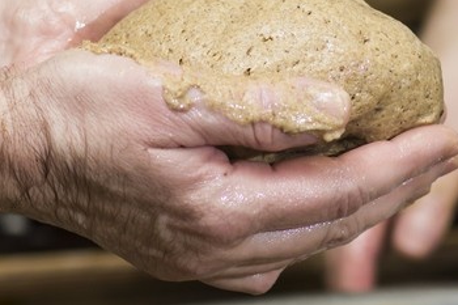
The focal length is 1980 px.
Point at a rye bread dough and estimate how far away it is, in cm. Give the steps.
Position in the image: (287, 53)
Opposite edges: (117, 24), (441, 89)
Apparent span = √((441 − 117)² + (89 − 24)²) = 330 px
Real span ≈ 14.2 cm
Depth = focal length × real span ÷ apparent span = 1980 × 14.2 ÷ 330 = 85.2 cm
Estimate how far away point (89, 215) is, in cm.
82.3
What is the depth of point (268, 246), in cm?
82.0
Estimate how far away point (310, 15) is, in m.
0.852
